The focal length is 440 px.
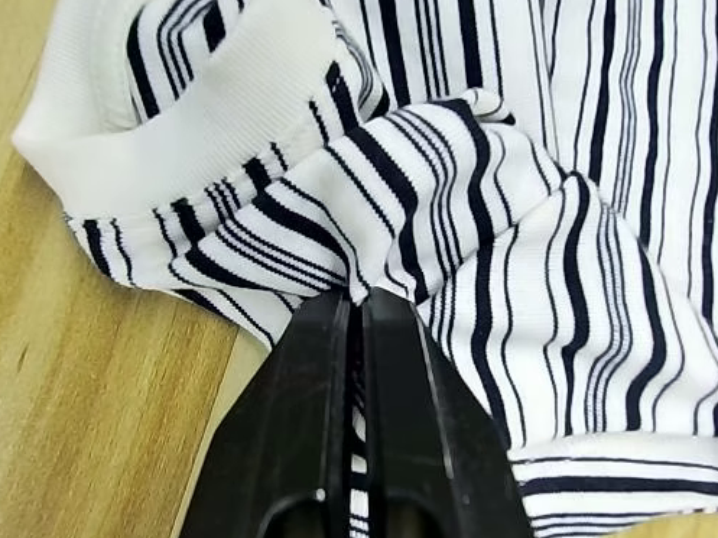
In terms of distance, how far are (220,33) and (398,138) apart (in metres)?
0.045

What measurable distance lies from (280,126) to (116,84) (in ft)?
0.122

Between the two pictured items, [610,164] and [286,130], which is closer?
[286,130]

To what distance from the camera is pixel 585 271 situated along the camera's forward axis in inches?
4.23

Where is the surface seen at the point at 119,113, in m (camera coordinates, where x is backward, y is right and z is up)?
(-0.096, -0.052, 0.034)

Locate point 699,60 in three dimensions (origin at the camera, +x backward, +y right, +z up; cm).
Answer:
(-12.8, 10.1, 6.2)

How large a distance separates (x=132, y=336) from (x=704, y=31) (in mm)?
180

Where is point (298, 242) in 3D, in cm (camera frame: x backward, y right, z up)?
(-9.6, -1.3, 0.6)

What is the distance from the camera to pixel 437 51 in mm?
112

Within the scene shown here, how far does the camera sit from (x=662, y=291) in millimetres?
113

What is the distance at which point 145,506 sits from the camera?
10.1 cm

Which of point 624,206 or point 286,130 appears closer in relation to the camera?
point 286,130

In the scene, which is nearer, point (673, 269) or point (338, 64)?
point (338, 64)

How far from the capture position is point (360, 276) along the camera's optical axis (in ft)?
0.308

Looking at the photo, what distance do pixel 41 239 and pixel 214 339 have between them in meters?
0.045

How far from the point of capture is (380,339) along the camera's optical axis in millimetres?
77

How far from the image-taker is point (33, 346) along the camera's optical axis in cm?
10.0

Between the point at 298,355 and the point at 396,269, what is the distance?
34mm

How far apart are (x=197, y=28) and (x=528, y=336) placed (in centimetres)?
10.3

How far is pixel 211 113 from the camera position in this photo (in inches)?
3.64

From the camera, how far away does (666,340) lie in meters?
0.109
